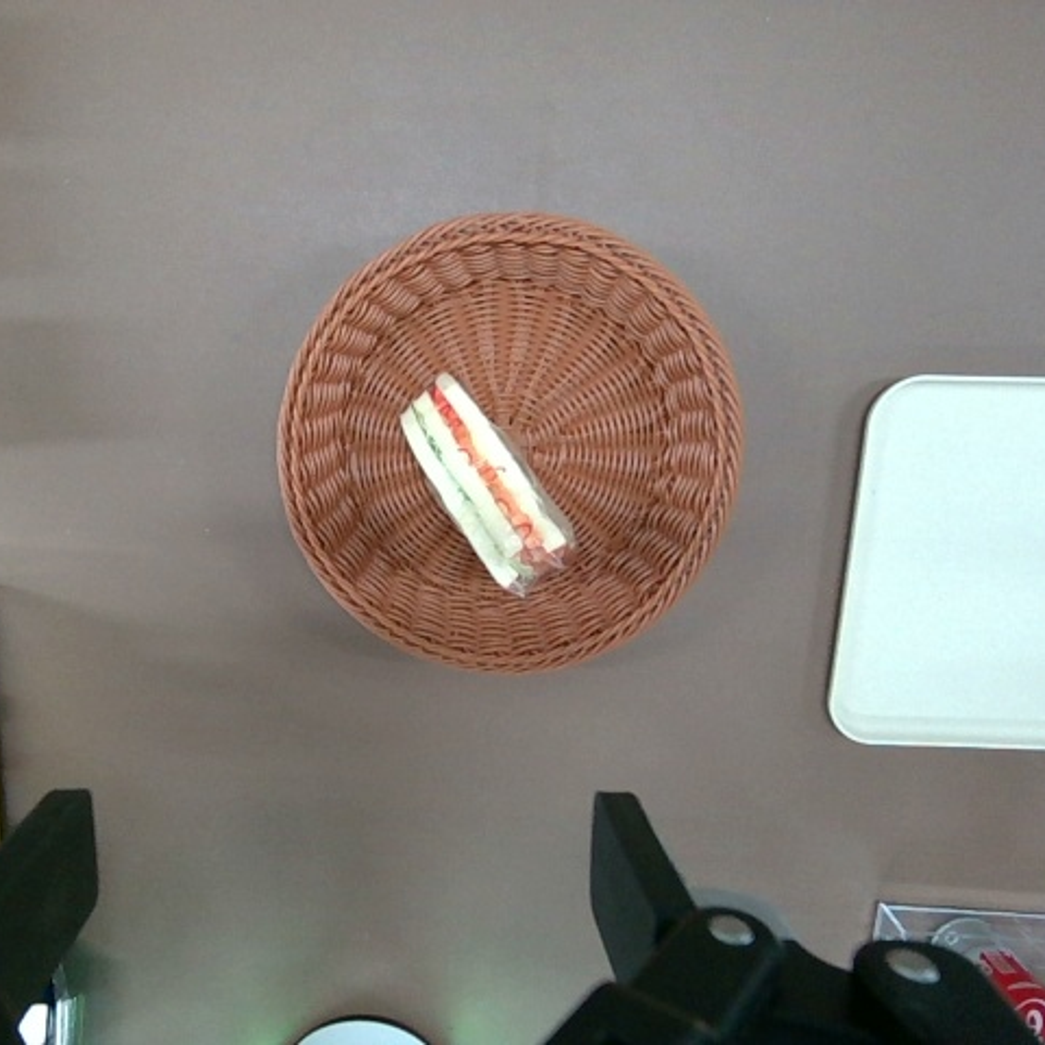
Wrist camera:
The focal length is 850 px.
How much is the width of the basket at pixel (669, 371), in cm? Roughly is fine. Around 29 cm across.
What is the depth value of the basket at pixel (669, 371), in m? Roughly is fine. Estimated at 0.54 m.
